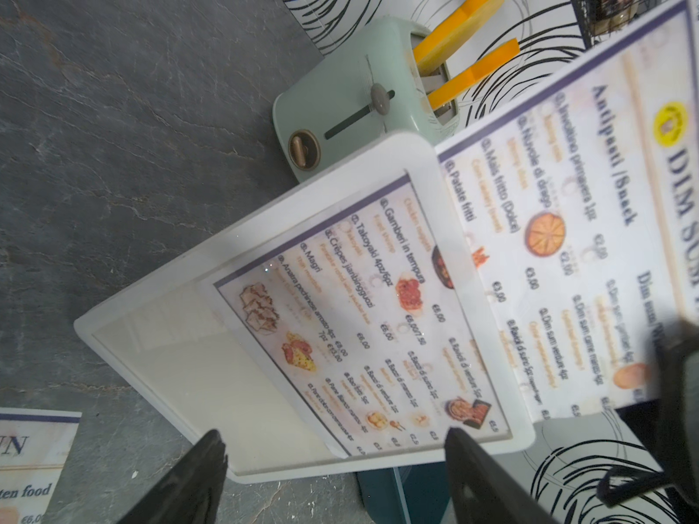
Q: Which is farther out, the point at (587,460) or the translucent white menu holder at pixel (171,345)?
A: The point at (587,460), by depth.
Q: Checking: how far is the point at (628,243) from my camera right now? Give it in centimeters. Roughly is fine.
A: The camera is 12 centimeters from the point at (628,243).
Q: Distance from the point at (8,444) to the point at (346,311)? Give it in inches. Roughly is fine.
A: That's roughly 7 inches.
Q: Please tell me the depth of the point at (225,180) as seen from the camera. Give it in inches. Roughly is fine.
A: Roughly 11 inches.
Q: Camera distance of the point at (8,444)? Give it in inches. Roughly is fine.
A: It's roughly 6 inches from the lens.
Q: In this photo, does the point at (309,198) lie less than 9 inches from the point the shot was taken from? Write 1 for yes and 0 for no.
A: 1
